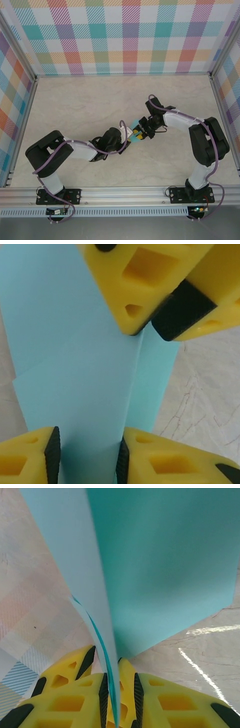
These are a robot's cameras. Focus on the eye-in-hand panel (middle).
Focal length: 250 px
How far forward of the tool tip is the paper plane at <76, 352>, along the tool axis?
The paper plane at <76, 352> is 3.4 cm ahead.

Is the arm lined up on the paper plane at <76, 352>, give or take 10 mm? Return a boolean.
False

